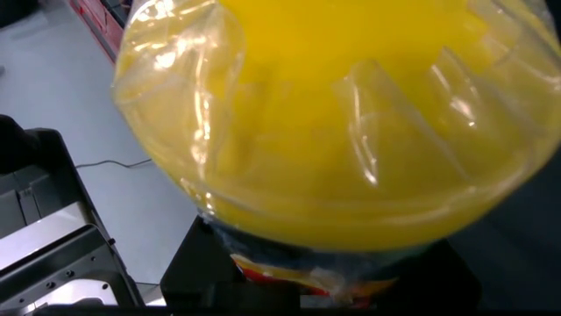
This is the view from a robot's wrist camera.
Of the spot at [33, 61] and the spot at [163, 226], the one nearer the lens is the spot at [163, 226].
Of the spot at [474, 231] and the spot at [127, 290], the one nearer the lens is the spot at [474, 231].
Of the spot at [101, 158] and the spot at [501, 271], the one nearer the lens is the spot at [501, 271].
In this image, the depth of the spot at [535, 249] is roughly 218 mm.
